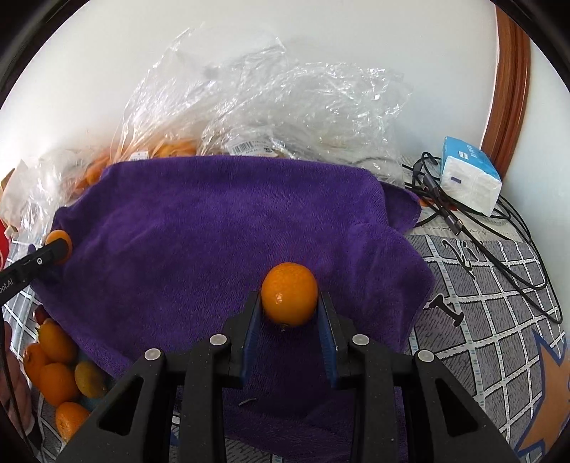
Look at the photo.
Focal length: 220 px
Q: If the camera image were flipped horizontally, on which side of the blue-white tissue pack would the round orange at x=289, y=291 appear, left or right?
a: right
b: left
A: a: right
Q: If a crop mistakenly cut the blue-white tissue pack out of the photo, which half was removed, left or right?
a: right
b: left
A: a: right
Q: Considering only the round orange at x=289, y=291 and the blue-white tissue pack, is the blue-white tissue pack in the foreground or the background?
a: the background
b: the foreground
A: a: the background
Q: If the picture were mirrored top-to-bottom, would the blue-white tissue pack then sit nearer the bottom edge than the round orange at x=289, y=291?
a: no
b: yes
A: b: yes
